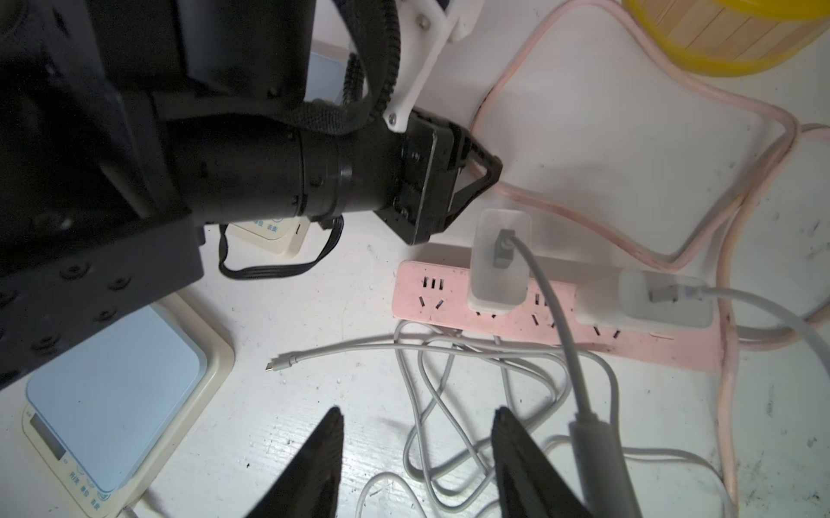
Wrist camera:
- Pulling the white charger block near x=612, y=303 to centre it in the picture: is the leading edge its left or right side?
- Left.
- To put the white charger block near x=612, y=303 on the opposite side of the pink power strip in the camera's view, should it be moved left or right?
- Left.
